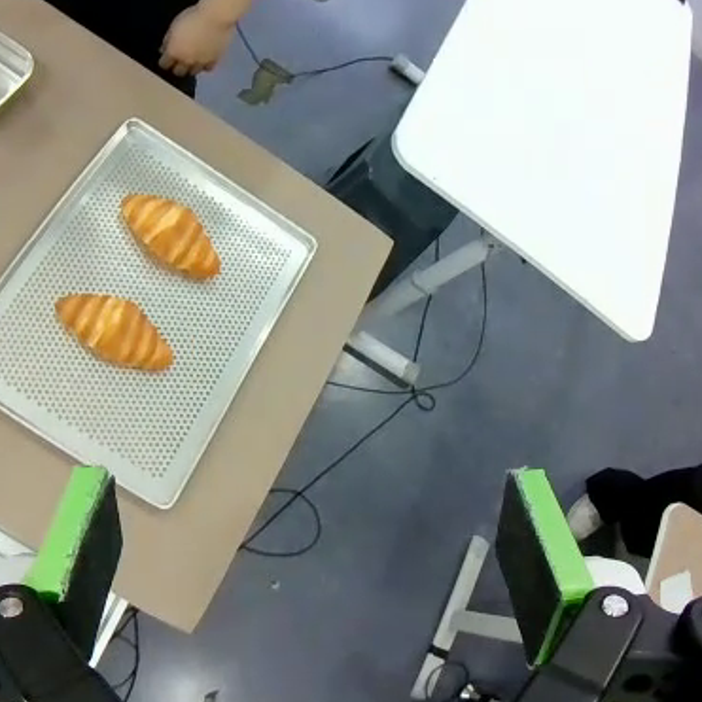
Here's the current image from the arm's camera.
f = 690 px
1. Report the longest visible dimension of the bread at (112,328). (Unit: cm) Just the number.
12.4
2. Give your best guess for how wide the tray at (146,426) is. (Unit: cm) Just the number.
30.9
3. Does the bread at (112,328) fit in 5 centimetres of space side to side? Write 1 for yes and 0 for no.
0
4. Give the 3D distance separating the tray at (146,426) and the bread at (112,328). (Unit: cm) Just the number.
12.2
